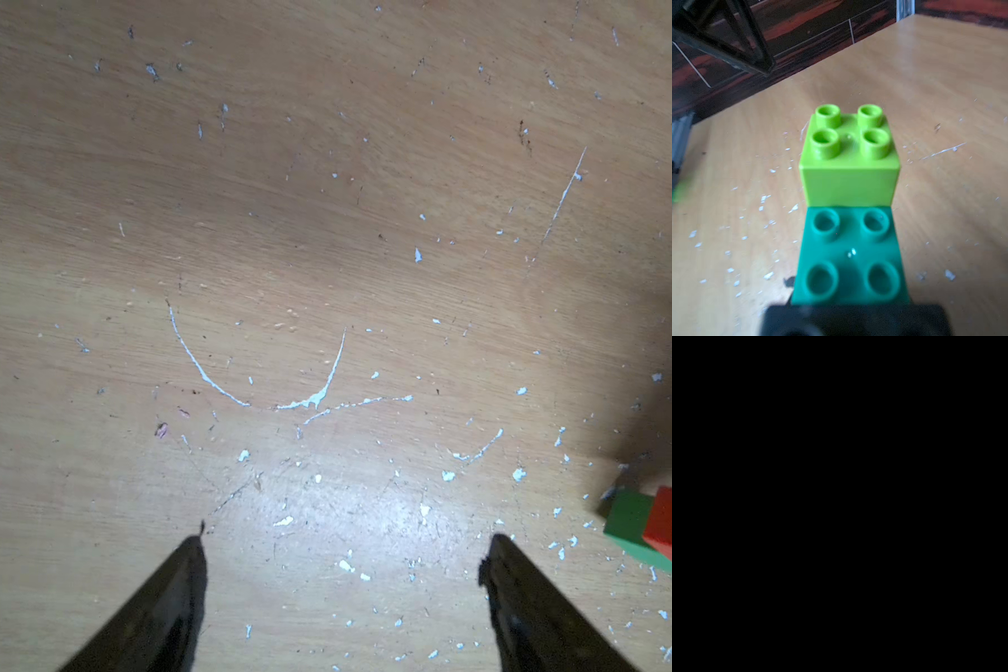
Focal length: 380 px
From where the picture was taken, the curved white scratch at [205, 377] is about 21.0 cm away.
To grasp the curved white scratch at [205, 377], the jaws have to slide left.
